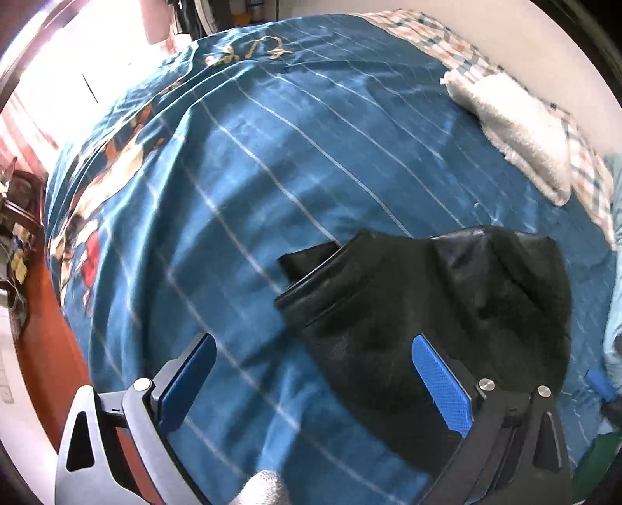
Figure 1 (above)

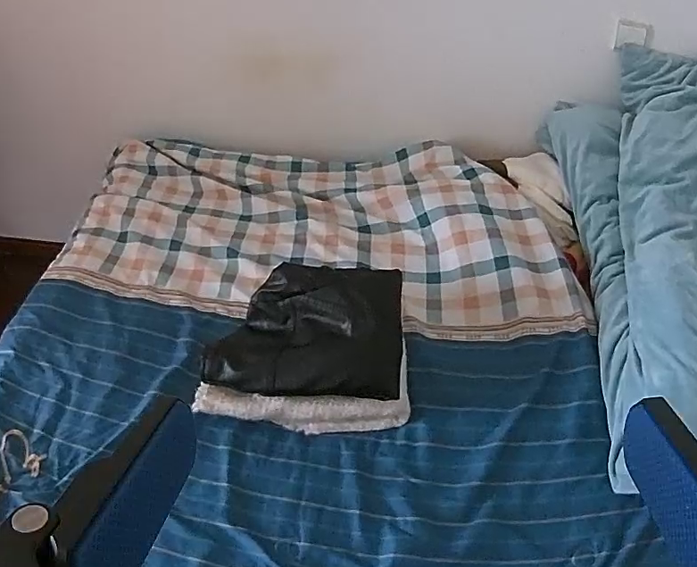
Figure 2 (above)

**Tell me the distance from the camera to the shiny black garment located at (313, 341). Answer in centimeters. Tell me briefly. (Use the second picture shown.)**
I'd estimate 100.0cm.

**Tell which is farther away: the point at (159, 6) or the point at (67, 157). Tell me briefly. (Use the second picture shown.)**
The point at (67, 157) is further.

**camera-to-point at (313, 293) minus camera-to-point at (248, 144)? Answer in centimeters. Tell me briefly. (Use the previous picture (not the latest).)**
Depth difference is -6.5cm.

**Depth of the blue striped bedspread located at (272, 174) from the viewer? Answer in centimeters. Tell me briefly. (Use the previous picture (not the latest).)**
23.1cm, roughly.

